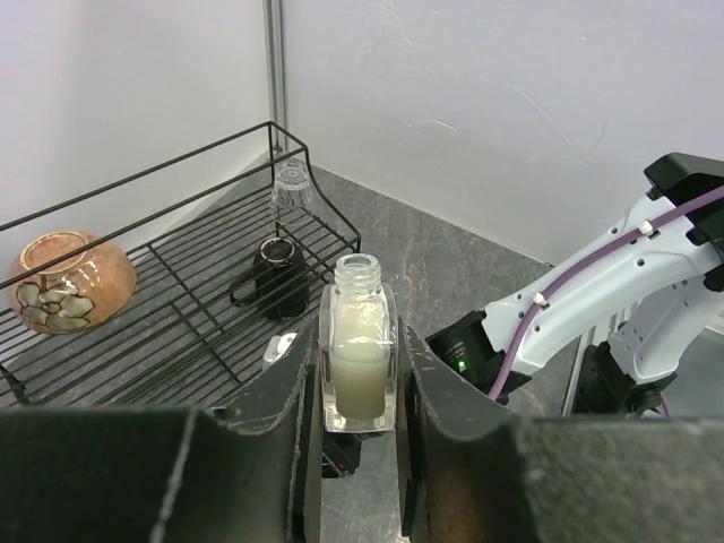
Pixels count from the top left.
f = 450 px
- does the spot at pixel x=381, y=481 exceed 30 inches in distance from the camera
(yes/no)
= No
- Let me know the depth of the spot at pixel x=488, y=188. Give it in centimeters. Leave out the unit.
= 85.9
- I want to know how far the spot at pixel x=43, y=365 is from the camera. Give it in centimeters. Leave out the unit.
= 59.7
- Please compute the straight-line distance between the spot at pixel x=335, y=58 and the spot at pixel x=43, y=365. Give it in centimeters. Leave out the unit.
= 69.5
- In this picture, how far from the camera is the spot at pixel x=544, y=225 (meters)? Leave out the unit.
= 0.855
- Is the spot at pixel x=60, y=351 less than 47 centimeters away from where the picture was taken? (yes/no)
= No
